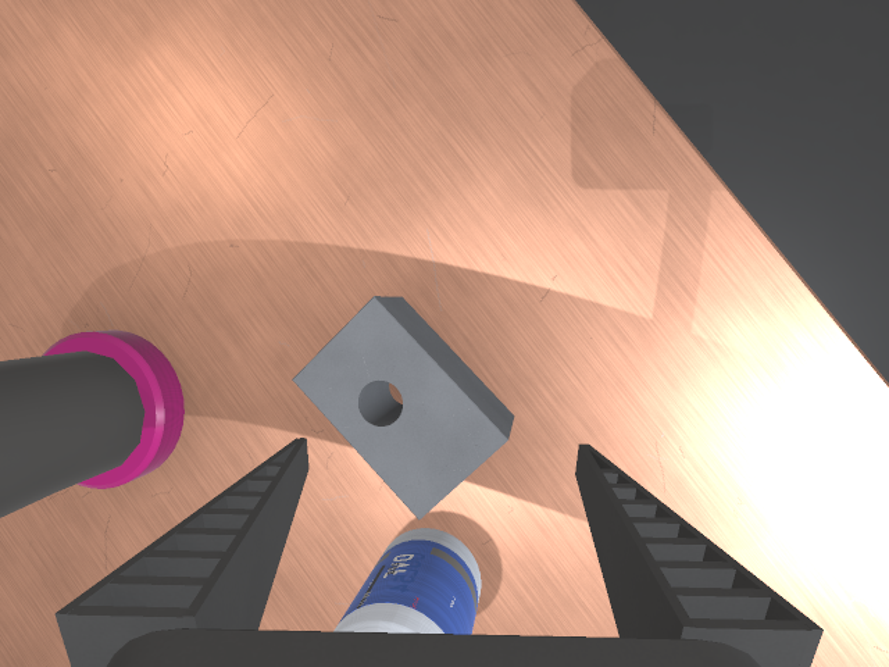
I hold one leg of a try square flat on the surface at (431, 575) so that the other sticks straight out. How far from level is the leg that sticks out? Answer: roughly 0°
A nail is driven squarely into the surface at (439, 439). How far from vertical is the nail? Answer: roughly 0°
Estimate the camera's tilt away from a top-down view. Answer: roughly 11°
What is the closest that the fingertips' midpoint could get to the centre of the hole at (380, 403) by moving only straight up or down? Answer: roughly 1.6 inches
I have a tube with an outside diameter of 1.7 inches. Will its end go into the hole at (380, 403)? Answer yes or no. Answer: no
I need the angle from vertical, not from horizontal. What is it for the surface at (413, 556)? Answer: roughly 0°
